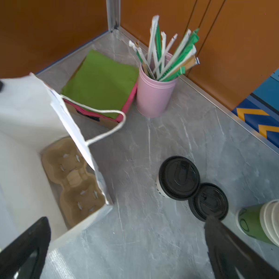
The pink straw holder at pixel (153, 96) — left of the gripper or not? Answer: no
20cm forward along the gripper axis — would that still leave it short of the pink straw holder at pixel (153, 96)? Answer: yes
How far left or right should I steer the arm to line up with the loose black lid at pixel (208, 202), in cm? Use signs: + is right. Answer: 20.5
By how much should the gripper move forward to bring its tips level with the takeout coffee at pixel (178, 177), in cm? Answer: 19.2
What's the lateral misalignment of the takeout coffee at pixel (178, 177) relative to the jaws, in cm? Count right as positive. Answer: 11.1
